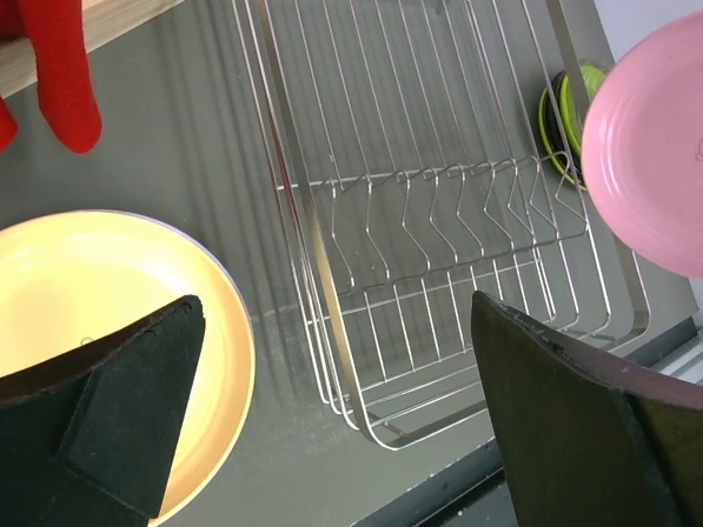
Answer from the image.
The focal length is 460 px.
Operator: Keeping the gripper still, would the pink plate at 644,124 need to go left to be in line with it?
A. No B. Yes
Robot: B
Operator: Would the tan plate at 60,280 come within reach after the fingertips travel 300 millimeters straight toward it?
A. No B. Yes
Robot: B
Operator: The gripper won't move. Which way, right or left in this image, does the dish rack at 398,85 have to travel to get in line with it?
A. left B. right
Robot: A
